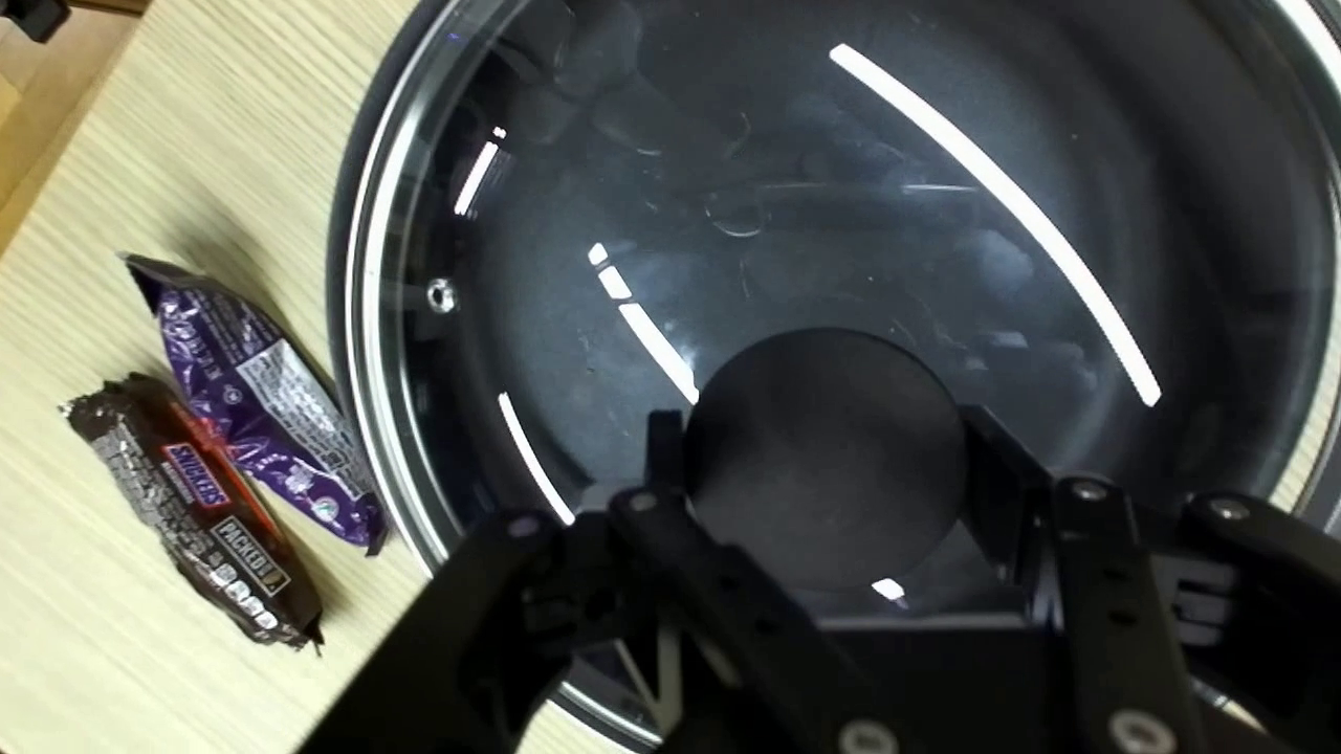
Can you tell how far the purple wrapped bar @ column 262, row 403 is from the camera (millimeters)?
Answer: 289
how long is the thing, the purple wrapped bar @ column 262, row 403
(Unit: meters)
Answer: 0.131
